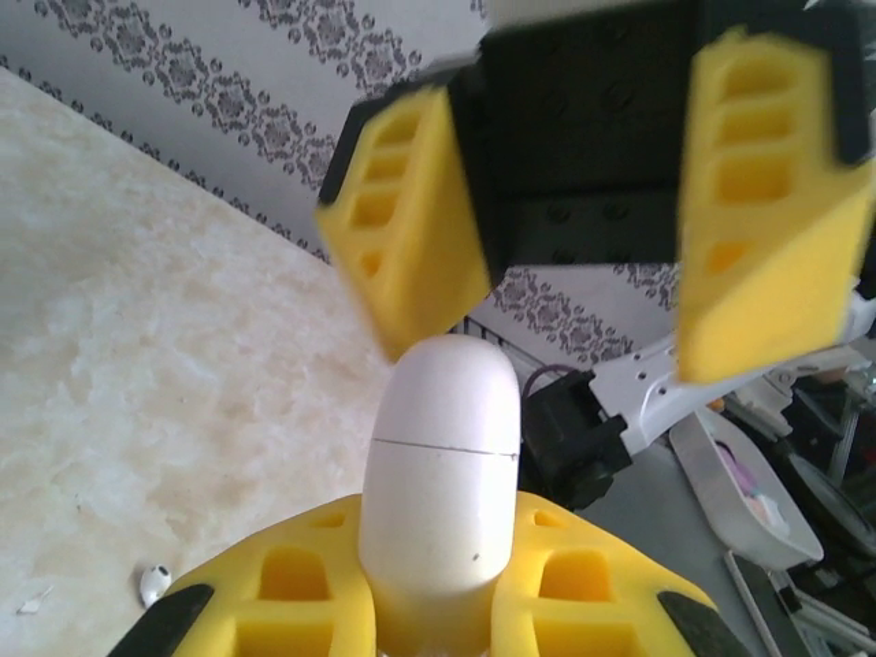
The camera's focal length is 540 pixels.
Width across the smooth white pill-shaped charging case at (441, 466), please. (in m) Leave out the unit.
0.020
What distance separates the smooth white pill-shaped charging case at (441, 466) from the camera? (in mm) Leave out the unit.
65
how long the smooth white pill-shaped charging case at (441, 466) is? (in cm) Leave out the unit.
3.4
